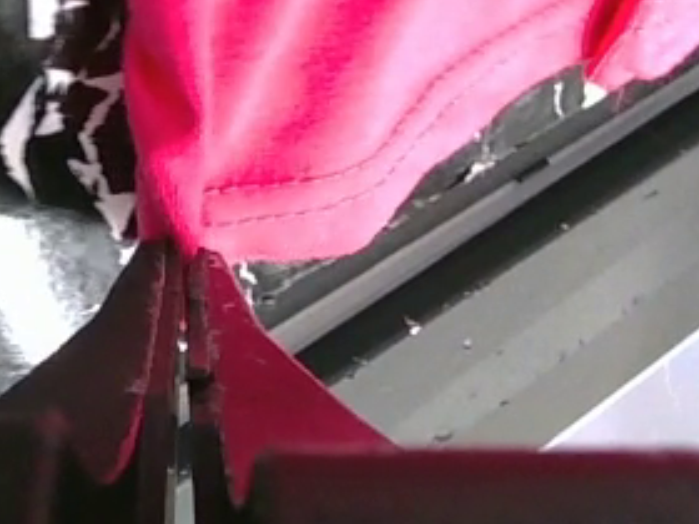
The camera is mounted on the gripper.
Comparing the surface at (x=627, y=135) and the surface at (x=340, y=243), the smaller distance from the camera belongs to the surface at (x=340, y=243).
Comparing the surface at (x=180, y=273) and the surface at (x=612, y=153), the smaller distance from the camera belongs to the surface at (x=180, y=273).
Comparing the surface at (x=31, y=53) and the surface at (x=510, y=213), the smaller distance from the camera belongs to the surface at (x=31, y=53).
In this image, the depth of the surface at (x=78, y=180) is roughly 138 millimetres.
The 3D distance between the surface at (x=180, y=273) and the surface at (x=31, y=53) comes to 35 millimetres.
